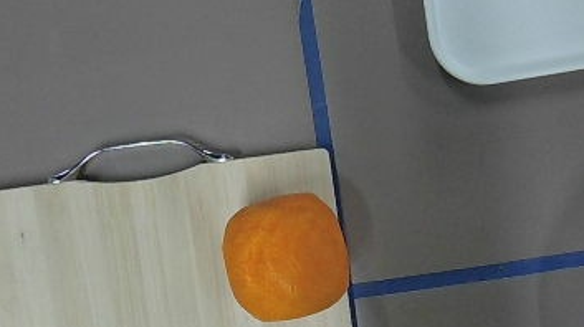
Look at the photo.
<question>Would you mind estimating how wide the orange seen at (283,241) is?</question>
<answer>approx. 66 millimetres</answer>
